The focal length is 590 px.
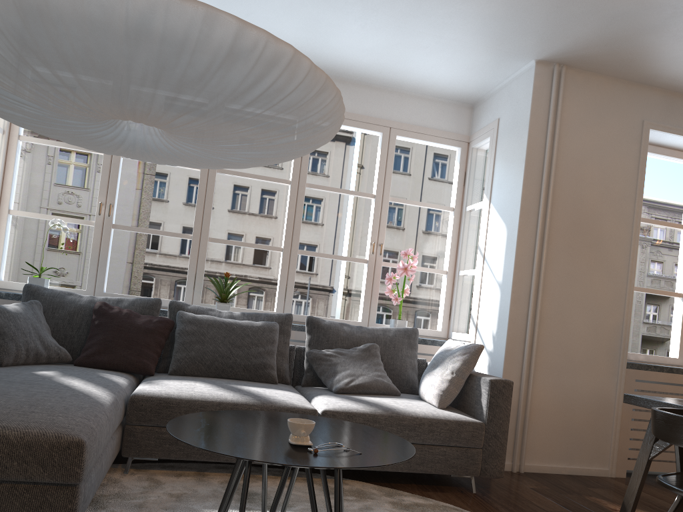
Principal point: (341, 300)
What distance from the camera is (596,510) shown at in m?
3.25

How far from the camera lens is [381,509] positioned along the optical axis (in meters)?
2.78

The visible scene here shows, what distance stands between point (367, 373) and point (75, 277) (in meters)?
59.4

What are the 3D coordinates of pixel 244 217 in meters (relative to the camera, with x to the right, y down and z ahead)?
(-9.66, -8.30, 58.73)

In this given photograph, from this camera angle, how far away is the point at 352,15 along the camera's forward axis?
371cm

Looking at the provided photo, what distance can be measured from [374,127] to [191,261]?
5.92 ft

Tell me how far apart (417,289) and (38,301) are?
169 feet

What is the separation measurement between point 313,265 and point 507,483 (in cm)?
5473

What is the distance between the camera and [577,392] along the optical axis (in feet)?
13.4

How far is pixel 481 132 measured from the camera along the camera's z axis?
15.5ft

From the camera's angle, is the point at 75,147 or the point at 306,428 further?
the point at 75,147

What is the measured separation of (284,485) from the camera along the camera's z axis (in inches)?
72.8

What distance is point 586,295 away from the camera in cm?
411

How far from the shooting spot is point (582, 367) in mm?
4096

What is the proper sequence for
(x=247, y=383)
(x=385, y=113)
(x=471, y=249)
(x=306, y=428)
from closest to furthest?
(x=306, y=428) < (x=247, y=383) < (x=385, y=113) < (x=471, y=249)

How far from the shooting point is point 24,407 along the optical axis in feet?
7.01

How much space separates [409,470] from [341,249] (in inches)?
2163

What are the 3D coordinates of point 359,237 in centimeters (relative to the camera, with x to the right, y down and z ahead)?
(172, -595, 5537)

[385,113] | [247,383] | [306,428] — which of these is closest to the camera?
[306,428]

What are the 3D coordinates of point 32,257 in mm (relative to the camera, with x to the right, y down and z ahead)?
(-29708, -4102, 56680)

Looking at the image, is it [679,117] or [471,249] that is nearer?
[679,117]

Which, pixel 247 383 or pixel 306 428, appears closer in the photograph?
pixel 306 428

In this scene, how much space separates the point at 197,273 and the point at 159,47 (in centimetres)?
300
